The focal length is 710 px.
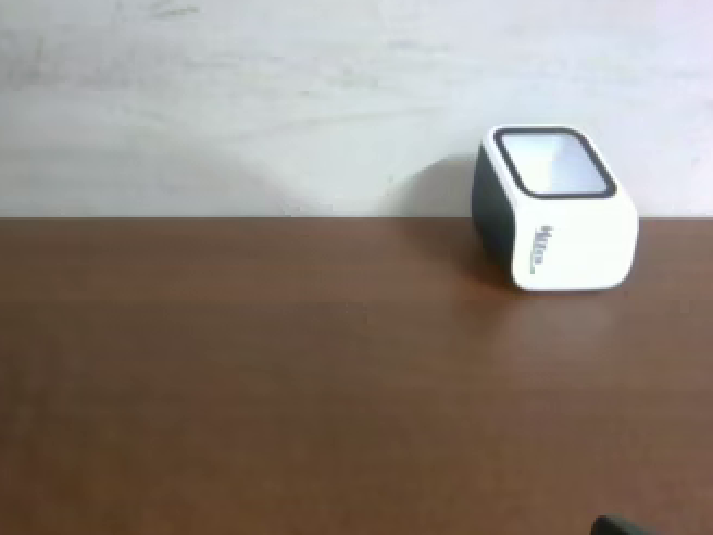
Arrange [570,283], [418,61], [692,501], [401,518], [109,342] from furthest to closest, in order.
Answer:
[418,61] > [570,283] > [109,342] > [692,501] > [401,518]

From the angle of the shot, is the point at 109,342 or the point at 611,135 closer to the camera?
the point at 109,342

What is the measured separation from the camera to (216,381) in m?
0.401

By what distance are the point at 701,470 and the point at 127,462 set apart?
0.287m

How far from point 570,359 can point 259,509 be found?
231 mm

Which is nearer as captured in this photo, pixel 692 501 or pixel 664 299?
pixel 692 501

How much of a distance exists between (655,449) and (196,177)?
1.323 ft

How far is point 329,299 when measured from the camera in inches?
19.73

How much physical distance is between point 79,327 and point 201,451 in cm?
14.7

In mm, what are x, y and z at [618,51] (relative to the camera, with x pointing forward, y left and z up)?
(618, -206, 173)

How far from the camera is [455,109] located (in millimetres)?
617

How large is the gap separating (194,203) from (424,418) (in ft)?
1.050

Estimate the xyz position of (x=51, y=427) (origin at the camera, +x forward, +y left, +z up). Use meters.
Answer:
(0.350, 0.161, -0.085)

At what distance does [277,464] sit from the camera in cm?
34.5

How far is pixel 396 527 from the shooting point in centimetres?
31.9

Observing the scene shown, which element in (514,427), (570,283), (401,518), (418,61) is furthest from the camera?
(418,61)

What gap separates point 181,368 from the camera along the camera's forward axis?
1.340 ft

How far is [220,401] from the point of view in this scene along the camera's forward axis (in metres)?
0.385

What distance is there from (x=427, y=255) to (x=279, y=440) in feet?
0.833

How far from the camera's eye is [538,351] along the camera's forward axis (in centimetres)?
46.4

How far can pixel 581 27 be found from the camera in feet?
1.981

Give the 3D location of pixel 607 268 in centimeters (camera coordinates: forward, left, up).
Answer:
(53.7, -17.5, -0.2)

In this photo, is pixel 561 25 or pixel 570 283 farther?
pixel 561 25
